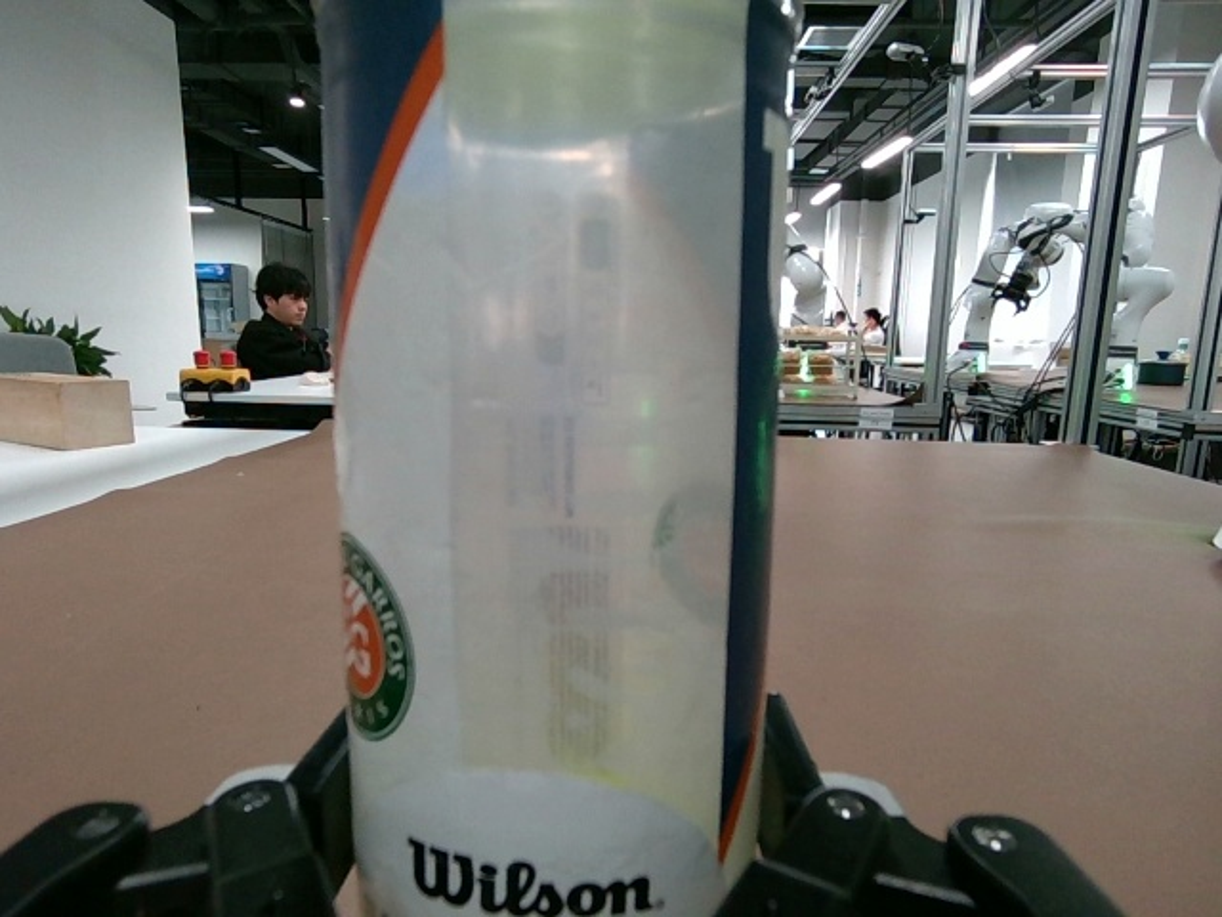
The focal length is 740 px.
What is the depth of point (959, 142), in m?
1.868
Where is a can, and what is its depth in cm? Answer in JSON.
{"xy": [558, 170], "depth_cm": 8.9}
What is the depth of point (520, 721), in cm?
10.2
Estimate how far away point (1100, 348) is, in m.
1.125
